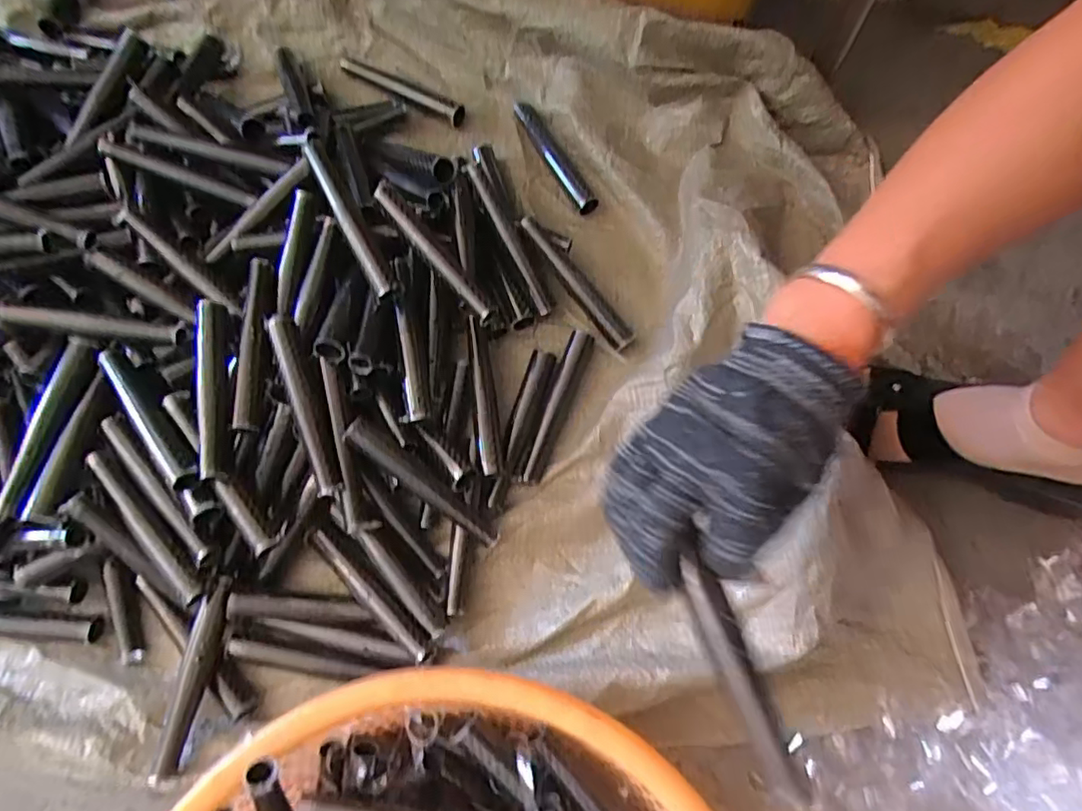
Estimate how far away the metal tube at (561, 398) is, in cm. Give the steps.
Opposite edges: (585, 331), (531, 484)
True size ≈ 14.8 cm
Apparent size = √((585 - 531)² + (484 - 331)²) = 162 px
Focal length ≈ 600 px
Distance = focal length × true size / apparent size = 600 × 14.8 / 162 = 54.8 cm
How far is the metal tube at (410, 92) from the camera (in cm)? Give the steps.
Opposite edges: (341, 58), (464, 119)
True size ≈ 15.0 cm
Apparent size = √((464 - 341)² + (119 - 58)²) = 137 px
Distance = focal length × true size / apparent size = 600 × 15.0 / 137 = 65.7 cm
